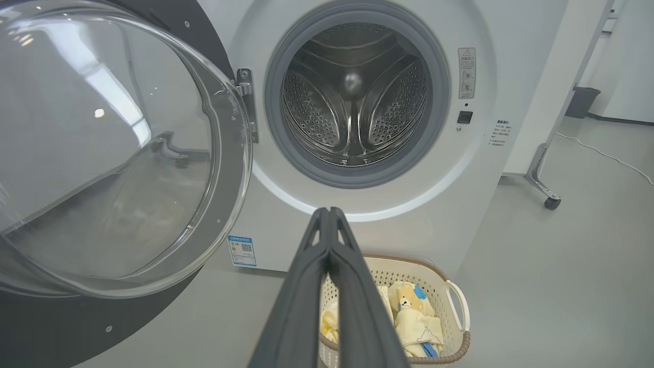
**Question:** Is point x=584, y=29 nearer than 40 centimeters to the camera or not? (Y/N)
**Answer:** N

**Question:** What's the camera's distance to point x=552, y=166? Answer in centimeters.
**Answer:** Approximately 142.9 centimeters.

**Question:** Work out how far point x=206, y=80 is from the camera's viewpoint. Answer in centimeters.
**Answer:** I'd say 31.7 centimeters.

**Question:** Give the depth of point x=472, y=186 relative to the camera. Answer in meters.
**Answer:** 0.488 meters, roughly.

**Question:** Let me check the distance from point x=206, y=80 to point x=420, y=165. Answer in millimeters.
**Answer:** I'd say 399 millimeters.

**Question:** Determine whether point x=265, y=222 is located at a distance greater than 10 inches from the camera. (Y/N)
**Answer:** Y

